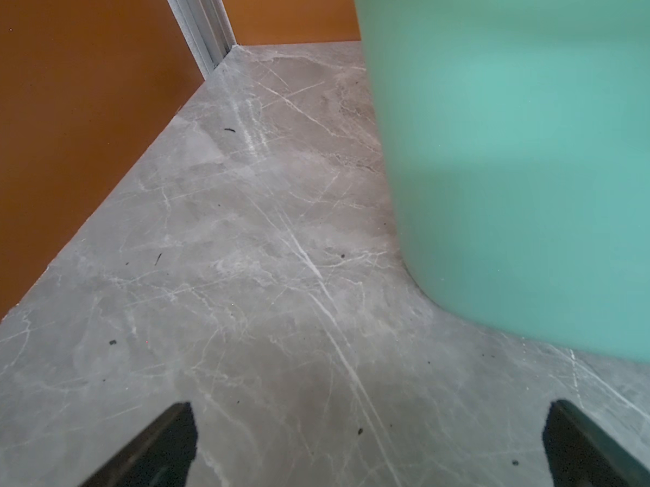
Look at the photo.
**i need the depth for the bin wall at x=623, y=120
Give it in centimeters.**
6.8

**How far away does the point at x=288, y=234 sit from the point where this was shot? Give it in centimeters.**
23.7

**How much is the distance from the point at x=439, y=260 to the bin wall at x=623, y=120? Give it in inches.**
3.3

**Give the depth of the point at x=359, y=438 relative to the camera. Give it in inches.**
6.3

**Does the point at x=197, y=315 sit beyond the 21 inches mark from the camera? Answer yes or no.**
No.

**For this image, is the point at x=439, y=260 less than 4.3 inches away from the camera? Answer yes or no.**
No.

